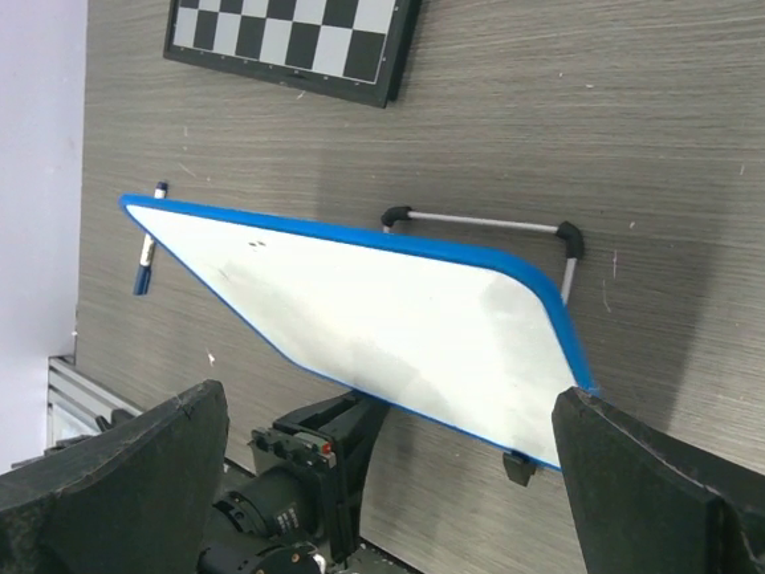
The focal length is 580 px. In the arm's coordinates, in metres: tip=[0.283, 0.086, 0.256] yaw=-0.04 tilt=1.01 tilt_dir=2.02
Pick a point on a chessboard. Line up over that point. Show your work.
Chessboard: at (324, 47)
Spot straight below the gripper: (542, 365)
Gap right in the image ≈ -0.235 m
Gap up in the image ≈ 0.233 m
Image right, in the arm's axes = (cos(yaw), sin(yaw)) = (cos(-0.04), sin(-0.04)) = (0.999, -0.040)
Image up, in the arm's axes = (-sin(yaw), cos(yaw)) = (0.040, 0.999)
Move = gap right × image right + gap up × image up = -0.235 × (0.999, -0.040) + 0.233 × (0.040, 0.999) = (-0.225, 0.242) m
New position = tip + move = (0.283, 0.086) + (-0.225, 0.242) = (0.058, 0.328) m
Distance to move = √((-0.225)² + 0.242²) = 0.330 m
Lined up before moving (within 0.02 m)? 0.330 ≥ 0.02, so no
